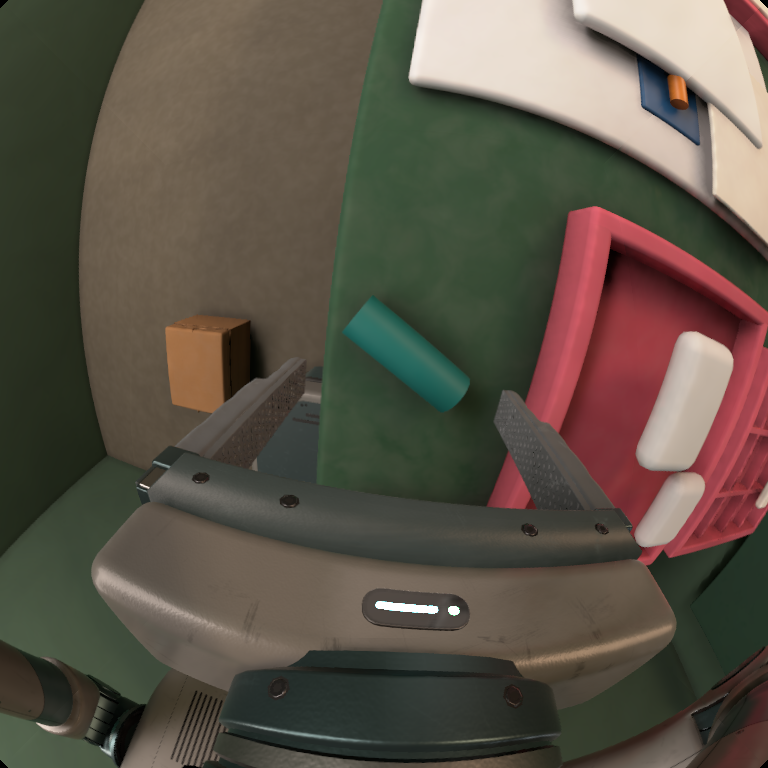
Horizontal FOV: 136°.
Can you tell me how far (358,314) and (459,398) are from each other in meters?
0.127

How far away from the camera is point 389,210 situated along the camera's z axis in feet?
0.965

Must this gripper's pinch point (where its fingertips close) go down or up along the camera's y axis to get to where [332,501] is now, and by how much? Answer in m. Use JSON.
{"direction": "down", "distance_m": 0.023}

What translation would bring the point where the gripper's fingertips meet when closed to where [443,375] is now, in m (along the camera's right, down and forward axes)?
(0.045, -0.013, 0.100)

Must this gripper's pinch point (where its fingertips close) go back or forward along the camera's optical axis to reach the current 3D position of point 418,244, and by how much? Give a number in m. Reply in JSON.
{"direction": "forward", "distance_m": 0.098}

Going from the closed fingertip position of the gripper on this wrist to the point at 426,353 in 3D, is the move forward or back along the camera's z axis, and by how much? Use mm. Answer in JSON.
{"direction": "forward", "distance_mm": 96}

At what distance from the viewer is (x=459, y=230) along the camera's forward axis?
29.7 cm

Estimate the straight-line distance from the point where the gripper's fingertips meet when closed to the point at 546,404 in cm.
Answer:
18.2

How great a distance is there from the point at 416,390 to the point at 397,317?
7.4 centimetres

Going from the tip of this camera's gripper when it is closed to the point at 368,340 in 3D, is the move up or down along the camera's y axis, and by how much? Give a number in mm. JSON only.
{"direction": "up", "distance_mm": 45}

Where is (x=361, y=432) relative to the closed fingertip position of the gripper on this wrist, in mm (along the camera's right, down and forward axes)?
(-40, 54, 179)

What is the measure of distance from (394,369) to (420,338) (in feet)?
0.128

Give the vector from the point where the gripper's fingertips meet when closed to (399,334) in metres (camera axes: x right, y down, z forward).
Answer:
(0.002, -0.051, 0.089)

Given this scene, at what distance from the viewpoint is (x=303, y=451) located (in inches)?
37.43

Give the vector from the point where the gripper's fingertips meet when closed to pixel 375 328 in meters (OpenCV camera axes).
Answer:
(-0.020, -0.055, 0.084)

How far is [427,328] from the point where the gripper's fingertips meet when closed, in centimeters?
14.8

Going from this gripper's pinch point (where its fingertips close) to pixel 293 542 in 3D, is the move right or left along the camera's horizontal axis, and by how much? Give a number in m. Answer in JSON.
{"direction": "left", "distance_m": 0.031}

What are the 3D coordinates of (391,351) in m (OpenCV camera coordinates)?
(0.007, -0.030, 0.299)

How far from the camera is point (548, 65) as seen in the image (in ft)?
0.637

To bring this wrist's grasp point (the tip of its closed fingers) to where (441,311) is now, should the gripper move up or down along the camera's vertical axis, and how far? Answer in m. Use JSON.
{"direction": "up", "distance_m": 0.081}
